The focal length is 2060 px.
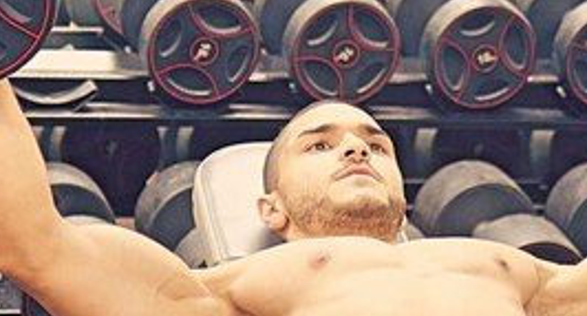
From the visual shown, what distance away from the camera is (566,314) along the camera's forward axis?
284 centimetres

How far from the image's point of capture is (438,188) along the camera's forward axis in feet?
13.0

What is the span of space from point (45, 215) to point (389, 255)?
1.76ft

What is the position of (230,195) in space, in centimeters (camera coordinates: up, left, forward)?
(-6, 10, 321)

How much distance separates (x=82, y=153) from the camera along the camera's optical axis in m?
4.27

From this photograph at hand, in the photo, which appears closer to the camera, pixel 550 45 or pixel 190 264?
pixel 190 264

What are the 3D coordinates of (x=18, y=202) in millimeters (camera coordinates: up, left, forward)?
(-52, 324, 2452)

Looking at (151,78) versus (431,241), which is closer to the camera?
(431,241)

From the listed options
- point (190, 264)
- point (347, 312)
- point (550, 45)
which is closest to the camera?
point (347, 312)

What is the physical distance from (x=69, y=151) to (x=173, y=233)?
0.54 metres

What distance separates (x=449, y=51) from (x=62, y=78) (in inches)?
27.9

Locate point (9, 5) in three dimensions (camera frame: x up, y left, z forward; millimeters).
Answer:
(172, 320, 2352)

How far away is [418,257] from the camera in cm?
280

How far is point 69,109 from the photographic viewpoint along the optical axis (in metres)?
3.65

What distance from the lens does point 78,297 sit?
2556 millimetres

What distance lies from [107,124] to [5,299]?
402 millimetres

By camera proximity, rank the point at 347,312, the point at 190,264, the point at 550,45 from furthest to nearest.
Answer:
1. the point at 550,45
2. the point at 190,264
3. the point at 347,312

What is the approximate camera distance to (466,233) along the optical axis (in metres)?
3.88

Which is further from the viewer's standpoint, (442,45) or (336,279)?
(442,45)

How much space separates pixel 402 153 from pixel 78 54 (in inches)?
31.3

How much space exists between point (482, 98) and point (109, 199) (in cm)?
91

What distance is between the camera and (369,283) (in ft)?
8.97

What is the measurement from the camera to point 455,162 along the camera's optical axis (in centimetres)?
428
